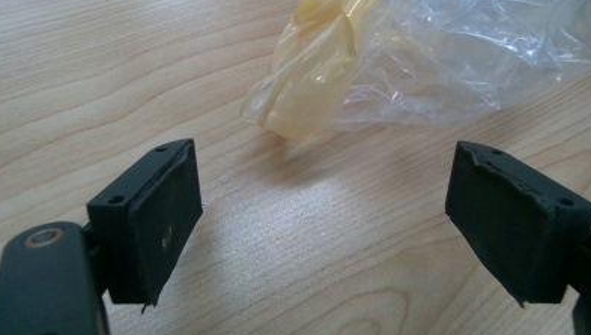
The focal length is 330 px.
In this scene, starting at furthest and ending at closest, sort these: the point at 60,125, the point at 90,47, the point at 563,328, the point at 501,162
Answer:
1. the point at 90,47
2. the point at 60,125
3. the point at 563,328
4. the point at 501,162

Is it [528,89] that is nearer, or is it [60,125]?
[60,125]

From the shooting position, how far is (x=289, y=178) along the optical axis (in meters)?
0.13

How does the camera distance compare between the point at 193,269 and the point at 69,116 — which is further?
the point at 69,116

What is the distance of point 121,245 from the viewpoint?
0.222ft

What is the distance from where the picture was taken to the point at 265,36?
6.40 inches

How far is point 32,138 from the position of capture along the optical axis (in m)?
0.13

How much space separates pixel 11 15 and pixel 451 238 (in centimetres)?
22.0

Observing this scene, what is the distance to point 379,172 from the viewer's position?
0.426 ft

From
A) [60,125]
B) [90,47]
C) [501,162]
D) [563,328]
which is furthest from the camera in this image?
[90,47]

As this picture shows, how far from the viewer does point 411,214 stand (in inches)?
4.79

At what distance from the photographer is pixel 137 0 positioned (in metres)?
0.17

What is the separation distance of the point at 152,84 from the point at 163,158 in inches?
2.92

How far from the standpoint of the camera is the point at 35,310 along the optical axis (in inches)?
1.99

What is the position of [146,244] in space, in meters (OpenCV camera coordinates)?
(-0.032, 0.016, 0.071)

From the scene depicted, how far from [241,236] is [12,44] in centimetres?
13.9

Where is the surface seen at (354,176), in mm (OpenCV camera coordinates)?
(23, 4, 128)

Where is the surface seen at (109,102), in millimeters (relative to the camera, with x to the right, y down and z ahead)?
(-78, -27, 137)

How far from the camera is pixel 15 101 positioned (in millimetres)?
135

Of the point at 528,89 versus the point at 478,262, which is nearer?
the point at 478,262

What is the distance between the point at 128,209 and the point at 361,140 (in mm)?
95

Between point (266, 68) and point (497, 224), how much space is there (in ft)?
0.38

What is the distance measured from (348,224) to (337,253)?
1.1cm
